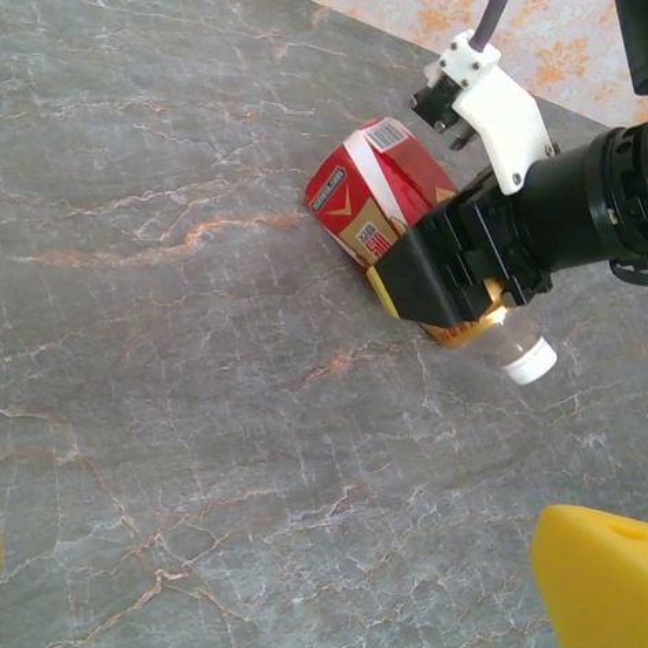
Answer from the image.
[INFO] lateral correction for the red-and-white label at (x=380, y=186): Right.
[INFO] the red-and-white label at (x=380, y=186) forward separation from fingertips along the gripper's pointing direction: 10 inches.
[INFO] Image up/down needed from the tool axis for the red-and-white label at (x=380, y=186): Up.
